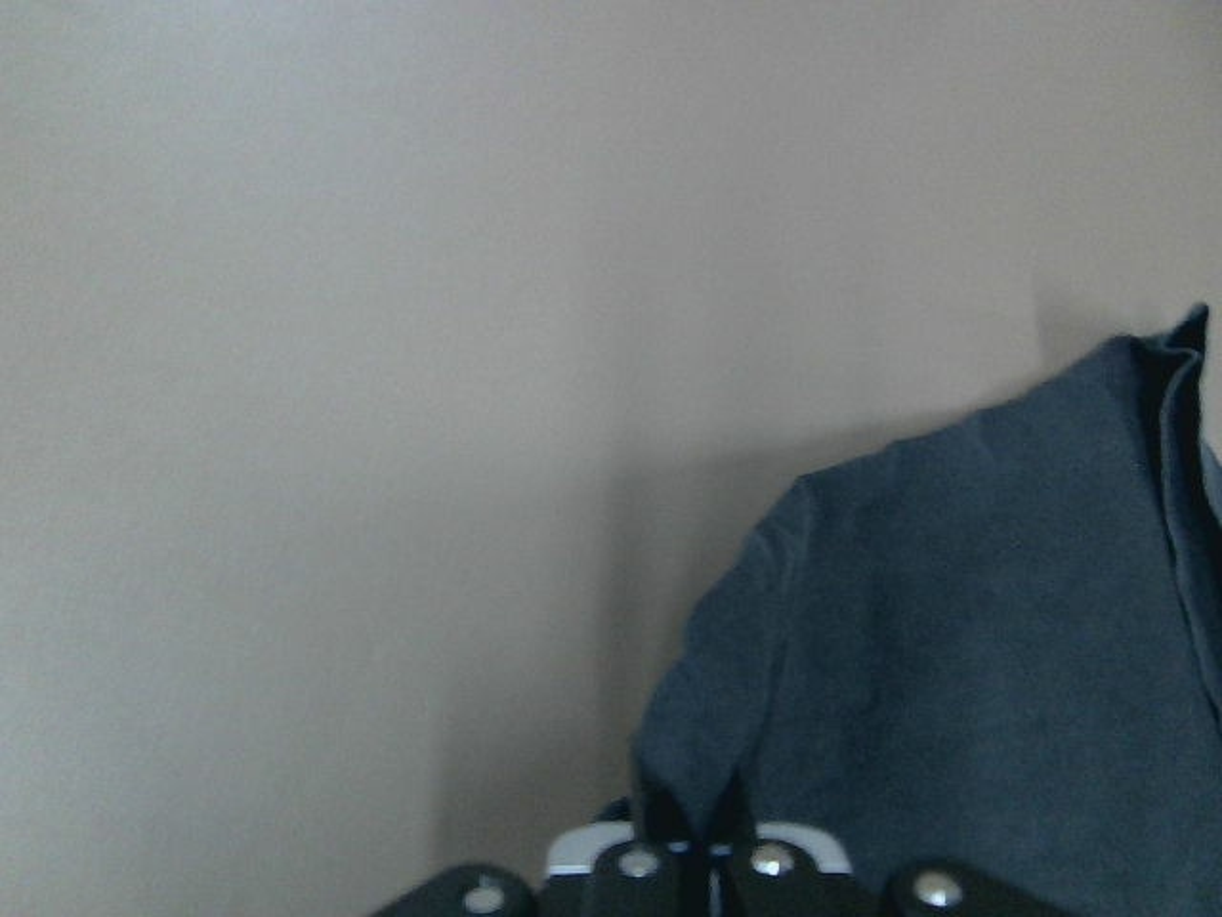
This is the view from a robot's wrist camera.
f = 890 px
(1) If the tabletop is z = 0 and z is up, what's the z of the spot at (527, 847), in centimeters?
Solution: 0.0 cm
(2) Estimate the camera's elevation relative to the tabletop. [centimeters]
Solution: 19.5 cm
